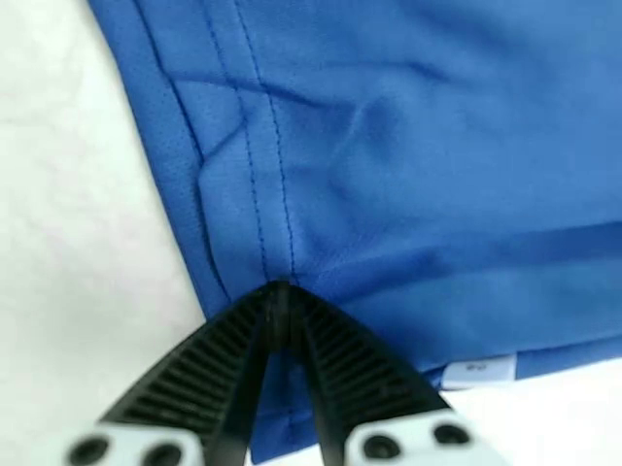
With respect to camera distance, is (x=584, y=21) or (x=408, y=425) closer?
(x=408, y=425)

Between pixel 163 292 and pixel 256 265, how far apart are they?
0.03 metres

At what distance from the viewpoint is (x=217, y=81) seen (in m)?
0.11

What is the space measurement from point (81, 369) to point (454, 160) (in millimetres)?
129

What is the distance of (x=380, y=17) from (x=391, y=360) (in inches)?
3.34

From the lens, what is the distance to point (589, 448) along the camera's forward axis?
13.3 centimetres

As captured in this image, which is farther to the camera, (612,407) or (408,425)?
(612,407)

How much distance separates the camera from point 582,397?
0.13m

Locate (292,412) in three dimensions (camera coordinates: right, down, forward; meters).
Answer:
(-0.006, 0.055, 0.135)

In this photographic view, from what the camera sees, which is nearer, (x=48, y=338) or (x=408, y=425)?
(x=408, y=425)

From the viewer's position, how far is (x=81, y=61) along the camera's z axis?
0.11 m

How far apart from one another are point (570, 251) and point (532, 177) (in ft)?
0.09

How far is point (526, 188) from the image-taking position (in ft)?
0.41

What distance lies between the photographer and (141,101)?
0.11 meters

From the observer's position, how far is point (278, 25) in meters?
0.11

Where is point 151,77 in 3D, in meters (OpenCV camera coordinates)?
(-0.041, -0.040, 0.112)

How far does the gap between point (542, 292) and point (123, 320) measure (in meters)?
0.13

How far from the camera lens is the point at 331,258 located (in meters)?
0.13

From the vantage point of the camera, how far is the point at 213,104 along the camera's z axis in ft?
0.38

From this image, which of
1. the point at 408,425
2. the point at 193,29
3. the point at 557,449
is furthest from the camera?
the point at 557,449

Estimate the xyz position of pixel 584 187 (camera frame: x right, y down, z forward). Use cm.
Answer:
(7.9, -1.3, 12.6)

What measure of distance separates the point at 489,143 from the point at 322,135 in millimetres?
47

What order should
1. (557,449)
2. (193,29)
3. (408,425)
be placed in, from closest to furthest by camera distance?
(408,425) < (193,29) < (557,449)
